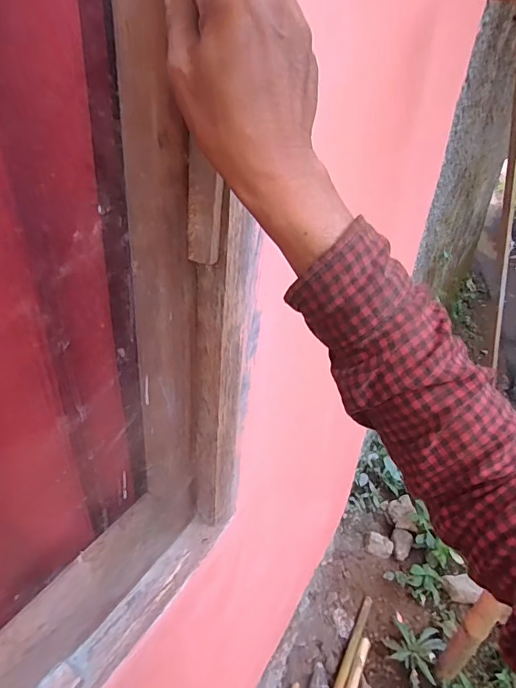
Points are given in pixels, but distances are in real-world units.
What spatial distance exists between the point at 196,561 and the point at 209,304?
0.978 ft

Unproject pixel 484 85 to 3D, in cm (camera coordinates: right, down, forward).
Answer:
(69.2, -78.6, 132.7)

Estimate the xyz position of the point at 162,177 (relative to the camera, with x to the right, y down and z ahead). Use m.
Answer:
(-0.070, -0.124, 0.349)

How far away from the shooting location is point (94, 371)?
0.405 meters

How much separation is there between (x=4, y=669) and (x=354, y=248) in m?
0.436

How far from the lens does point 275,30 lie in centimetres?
21.9

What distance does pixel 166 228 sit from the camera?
0.363 m

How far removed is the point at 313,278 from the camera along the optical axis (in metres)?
0.241

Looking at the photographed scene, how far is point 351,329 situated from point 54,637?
1.282 ft

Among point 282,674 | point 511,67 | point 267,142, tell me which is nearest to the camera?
point 267,142

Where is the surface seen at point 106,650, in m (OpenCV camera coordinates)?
(-0.135, 0.278, 0.415)

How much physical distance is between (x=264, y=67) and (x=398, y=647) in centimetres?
150.7

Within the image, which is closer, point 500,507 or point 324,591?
point 500,507

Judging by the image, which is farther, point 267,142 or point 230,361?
point 230,361

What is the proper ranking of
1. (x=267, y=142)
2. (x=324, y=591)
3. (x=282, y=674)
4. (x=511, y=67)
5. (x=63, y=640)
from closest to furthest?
(x=267, y=142) → (x=63, y=640) → (x=282, y=674) → (x=324, y=591) → (x=511, y=67)

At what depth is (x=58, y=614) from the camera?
0.428 m

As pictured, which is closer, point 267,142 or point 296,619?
point 267,142

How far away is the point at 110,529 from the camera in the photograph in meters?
0.509

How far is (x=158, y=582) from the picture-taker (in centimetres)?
46.9

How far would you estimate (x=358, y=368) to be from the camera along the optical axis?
261mm

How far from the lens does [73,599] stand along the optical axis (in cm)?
44.0

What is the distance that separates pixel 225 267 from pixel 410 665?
137.4cm

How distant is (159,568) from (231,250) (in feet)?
1.130
